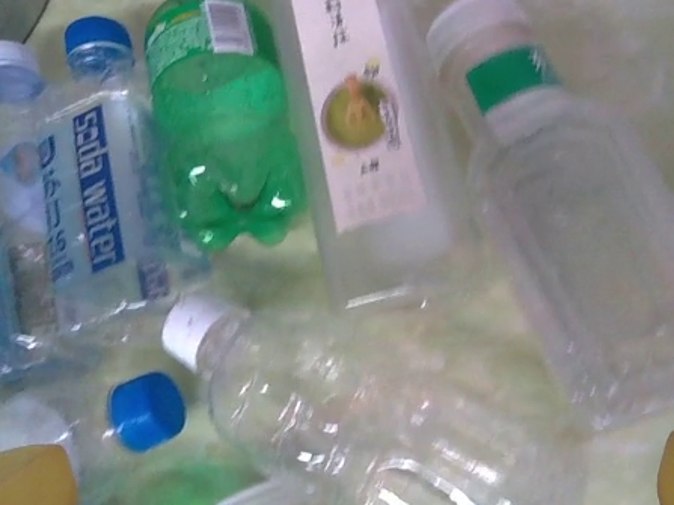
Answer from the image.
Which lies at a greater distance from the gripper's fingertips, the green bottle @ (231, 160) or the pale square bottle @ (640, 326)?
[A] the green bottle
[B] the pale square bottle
A
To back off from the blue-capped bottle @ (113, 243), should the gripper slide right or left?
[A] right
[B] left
A
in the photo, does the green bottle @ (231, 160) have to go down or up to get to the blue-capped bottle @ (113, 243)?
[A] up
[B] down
B
